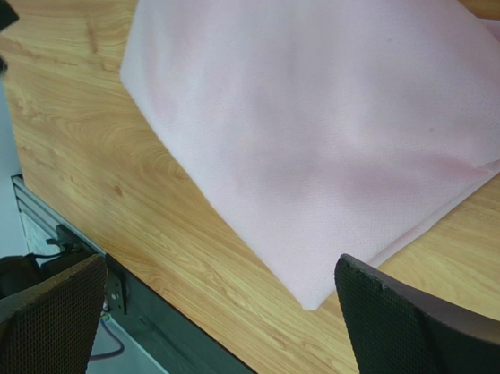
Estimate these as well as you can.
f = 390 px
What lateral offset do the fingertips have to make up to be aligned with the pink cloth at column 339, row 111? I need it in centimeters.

Right by 6.0 centimeters

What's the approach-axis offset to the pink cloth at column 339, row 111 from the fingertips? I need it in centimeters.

About 8.7 centimeters

